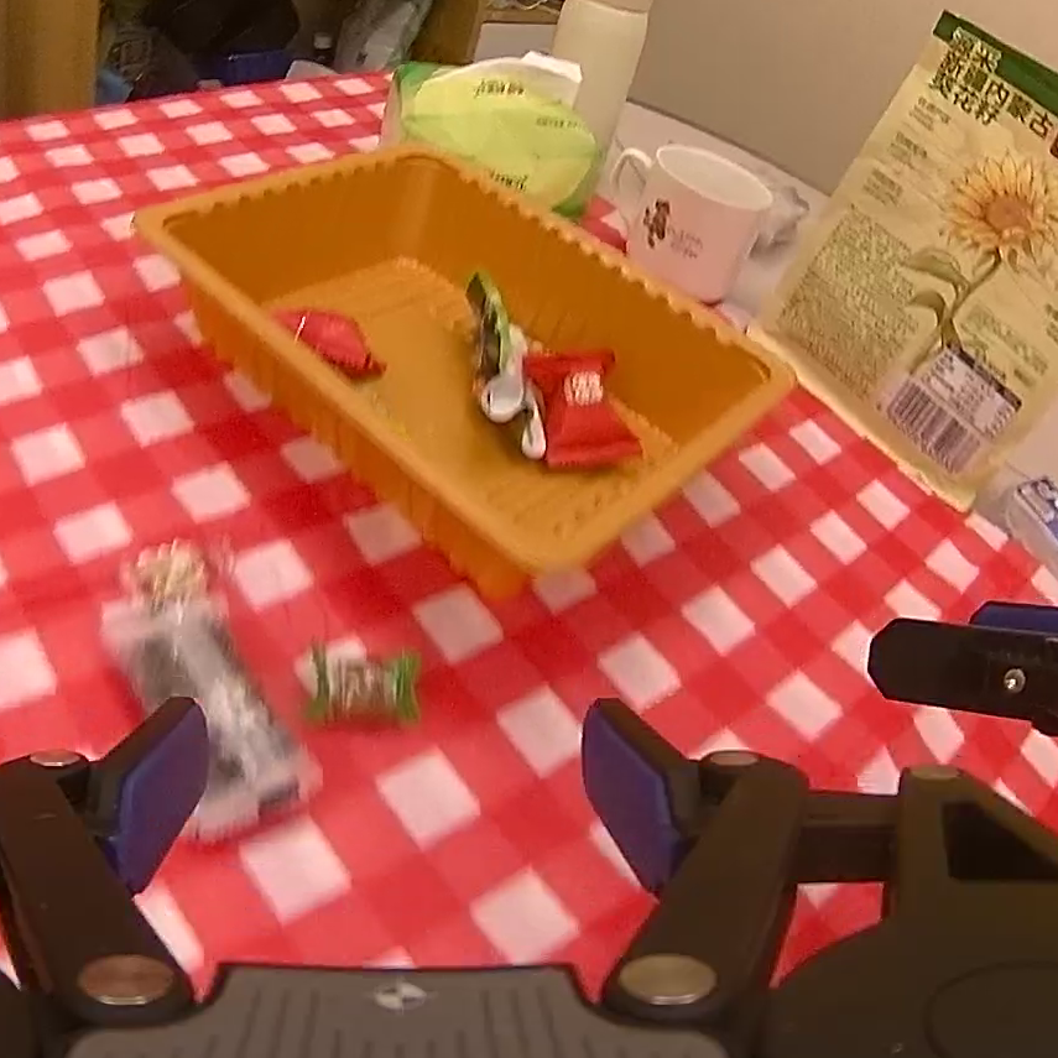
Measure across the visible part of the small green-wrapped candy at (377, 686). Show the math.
Real size: about 3.8 cm
Edge pixels: (313, 682), (416, 689)
Apparent size = sqrt((416 - 313)^2 + (689 - 682)^2) = 103 px
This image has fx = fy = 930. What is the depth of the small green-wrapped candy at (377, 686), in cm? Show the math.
Distance from the camera = focal length * real size / apparent size = 930 * 3.8 / 103 = 34.3 cm
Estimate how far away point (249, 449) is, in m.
0.420
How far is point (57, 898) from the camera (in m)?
0.070
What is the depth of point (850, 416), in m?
0.539
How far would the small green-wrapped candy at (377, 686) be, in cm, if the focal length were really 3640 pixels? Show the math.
Distance from the camera = focal length * real size / apparent size = 3640 * 3.8 / 103 = 134.3 cm
